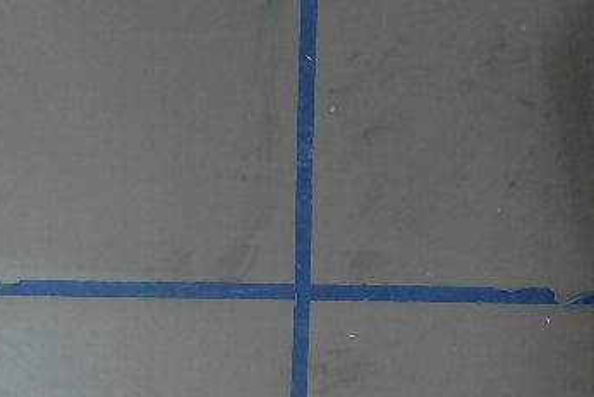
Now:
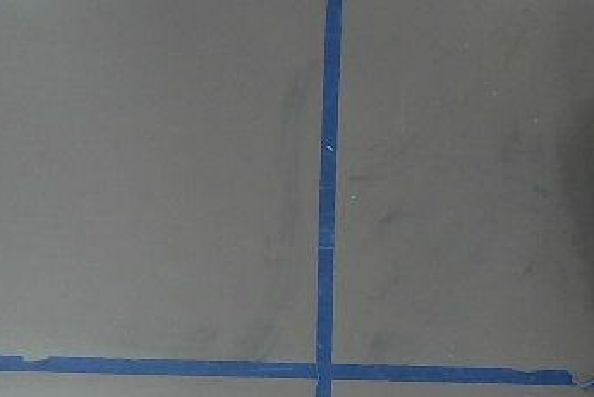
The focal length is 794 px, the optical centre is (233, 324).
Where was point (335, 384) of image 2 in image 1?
[314, 304]
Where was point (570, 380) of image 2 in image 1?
[552, 299]
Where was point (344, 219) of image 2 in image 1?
[323, 133]
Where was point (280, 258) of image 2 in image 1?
[257, 175]
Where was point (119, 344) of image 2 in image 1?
[91, 266]
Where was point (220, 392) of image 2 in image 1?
[196, 314]
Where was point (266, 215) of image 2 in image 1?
[242, 130]
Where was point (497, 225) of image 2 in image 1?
[480, 139]
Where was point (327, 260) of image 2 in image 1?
[305, 176]
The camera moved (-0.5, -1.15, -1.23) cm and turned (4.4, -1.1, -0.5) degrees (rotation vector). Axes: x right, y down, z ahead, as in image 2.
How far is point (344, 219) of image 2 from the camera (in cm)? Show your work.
Match in image 1: (323, 133)
Lens distortion: small
Corrected for the turn = (323, 133) rotated by (-4.4, 1.1, 0.5) degrees = (338, 197)
Shift in y = 197 − 219 = -22 px
Pixels from centre = 197 − 324 = -127 px
Depth = (focal length × move down − pixels from centre × move ahead) / shift = (794 × (-1.15) − (-127) × (-1.23)) / (-22) = (-913.1 − 156.21) / (-22) = -1069.31 / (-22) = 48.6 cm
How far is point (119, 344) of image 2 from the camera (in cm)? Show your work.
Match in image 1: (91, 266)
Lens distortion: small
Corrected for the turn = (91, 266) rotated by (-4.4, 1.1, 0.5) degrees = (107, 326)
Shift in y = 326 − 344 = -18 px
Pixels from centre = 326 − 324 = 2 px
Depth = (focal length × move down − pixels from centre × move ahead) / shift = (794 × (-1.15) − 2 × (-1.23)) / (-18) = (-913.1 − (-2.46)) / (-18) = -910.64 / (-18) = 50.6 cm
